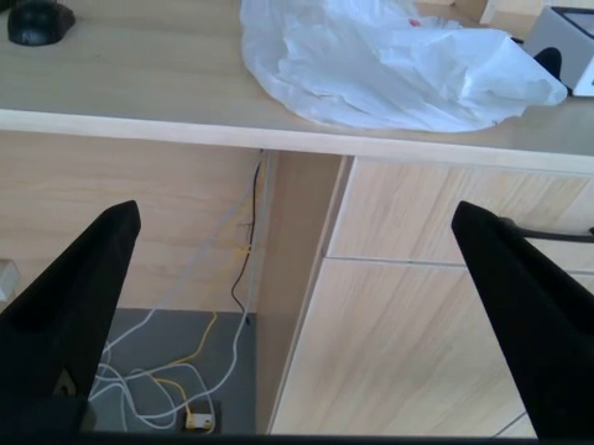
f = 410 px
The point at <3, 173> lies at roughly 82.4 cm from the camera.
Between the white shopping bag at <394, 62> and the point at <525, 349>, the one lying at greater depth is the white shopping bag at <394, 62>.
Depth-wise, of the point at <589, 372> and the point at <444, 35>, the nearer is the point at <589, 372>.
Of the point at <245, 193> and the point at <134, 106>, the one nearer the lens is the point at <134, 106>.
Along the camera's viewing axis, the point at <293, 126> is 32.6 cm out.
